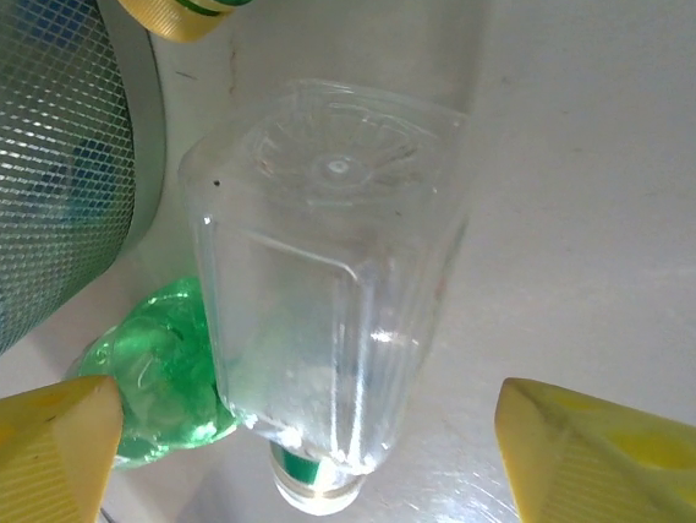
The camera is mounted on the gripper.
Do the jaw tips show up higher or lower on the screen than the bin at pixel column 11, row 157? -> lower
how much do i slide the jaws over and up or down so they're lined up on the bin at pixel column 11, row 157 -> 78 mm left, 33 mm up
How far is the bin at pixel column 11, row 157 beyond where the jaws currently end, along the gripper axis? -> 51 mm
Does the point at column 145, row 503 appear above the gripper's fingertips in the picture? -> no
